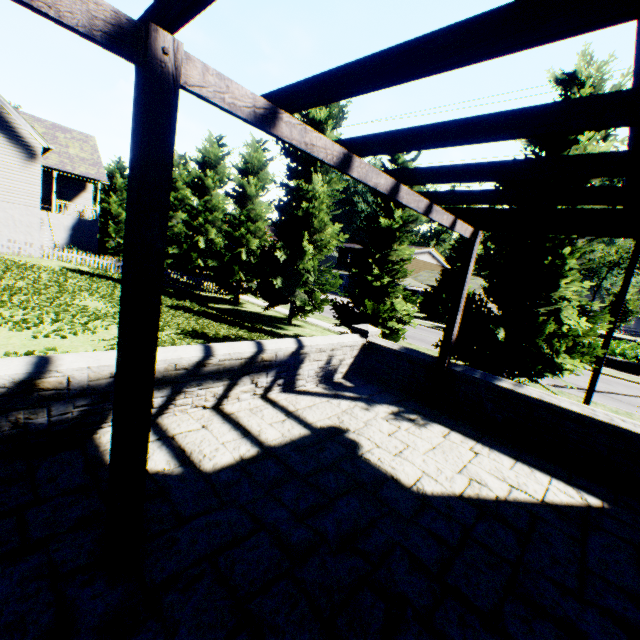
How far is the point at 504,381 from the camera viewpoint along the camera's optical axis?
495cm

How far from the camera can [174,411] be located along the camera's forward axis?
3.87m

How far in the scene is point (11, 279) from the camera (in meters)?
10.8

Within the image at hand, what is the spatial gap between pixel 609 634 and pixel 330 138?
701 inches

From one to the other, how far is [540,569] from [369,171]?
3622 mm

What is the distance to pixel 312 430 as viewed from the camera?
13.5 feet

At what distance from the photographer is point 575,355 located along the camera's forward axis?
370 inches

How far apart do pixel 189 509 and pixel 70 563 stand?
767 millimetres

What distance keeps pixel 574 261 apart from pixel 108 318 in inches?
515

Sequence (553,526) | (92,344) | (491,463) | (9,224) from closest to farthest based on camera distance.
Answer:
(553,526), (491,463), (92,344), (9,224)

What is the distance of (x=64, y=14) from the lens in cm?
129

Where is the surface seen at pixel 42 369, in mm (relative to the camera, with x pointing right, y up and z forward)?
(-2464, -440, 2842)

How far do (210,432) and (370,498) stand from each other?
1902mm

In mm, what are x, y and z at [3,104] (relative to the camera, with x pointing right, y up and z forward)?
(-15624, 10638, 15797)

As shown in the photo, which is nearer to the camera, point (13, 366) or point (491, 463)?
point (13, 366)

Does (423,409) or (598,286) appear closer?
(423,409)

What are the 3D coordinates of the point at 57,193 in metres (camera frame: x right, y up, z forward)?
(-22.76, 10.97, 27.75)

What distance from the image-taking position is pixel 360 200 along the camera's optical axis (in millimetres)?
63031

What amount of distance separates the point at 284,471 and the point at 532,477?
10.1ft

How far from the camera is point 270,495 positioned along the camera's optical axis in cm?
288

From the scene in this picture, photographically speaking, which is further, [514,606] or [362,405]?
[362,405]

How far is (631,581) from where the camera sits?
8.62ft

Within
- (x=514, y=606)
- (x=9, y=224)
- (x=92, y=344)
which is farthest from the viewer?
(x=9, y=224)
